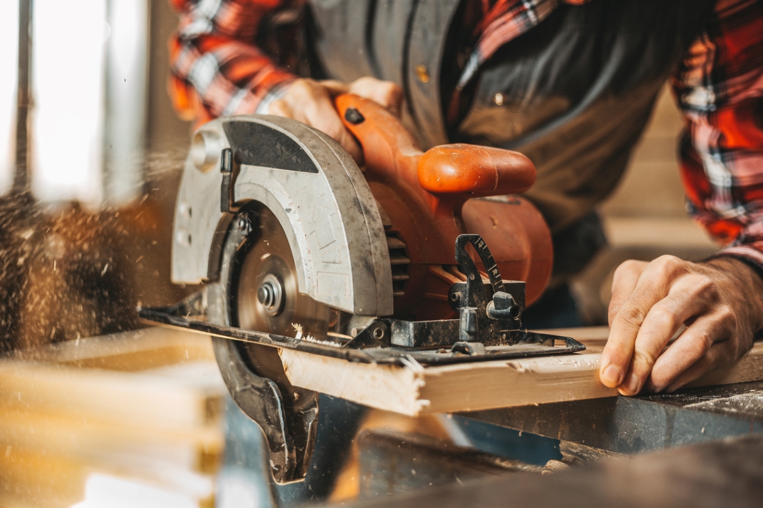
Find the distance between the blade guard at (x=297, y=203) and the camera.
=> Approximately 67.0 cm.
